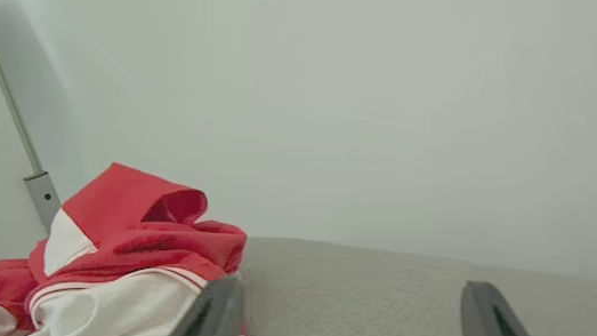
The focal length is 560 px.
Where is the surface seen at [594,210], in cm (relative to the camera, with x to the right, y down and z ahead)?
(28.7, 4.1, 52.3)

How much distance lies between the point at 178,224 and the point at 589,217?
0.389 m

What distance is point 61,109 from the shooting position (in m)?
1.148

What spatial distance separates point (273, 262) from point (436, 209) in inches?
9.82

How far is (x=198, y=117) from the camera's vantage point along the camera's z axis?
883mm

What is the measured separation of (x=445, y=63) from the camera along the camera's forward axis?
57.8cm

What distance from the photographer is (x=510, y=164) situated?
0.565 meters

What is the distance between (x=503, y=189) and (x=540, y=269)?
0.097 m

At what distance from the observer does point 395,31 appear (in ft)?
1.987

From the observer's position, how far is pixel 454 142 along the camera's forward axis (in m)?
0.601

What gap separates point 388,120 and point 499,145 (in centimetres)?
13.5

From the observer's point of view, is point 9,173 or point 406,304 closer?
point 406,304

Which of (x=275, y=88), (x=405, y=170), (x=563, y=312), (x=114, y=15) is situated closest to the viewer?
(x=563, y=312)

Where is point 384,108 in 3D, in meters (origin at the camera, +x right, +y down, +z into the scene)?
(0.098, -0.068, 0.649)

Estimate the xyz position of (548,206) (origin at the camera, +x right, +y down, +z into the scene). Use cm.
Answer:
(25.4, 3.9, 55.3)

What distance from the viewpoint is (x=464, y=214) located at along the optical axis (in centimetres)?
62.4

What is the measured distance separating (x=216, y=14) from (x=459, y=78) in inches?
14.09

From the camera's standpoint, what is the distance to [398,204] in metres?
0.682

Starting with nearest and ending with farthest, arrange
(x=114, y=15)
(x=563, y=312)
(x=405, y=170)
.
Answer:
(x=563, y=312)
(x=405, y=170)
(x=114, y=15)

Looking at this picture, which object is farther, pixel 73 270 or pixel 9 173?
pixel 9 173

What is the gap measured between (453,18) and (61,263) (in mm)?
412

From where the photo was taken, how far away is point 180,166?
0.961 meters

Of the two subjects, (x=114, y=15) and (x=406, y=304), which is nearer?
(x=406, y=304)
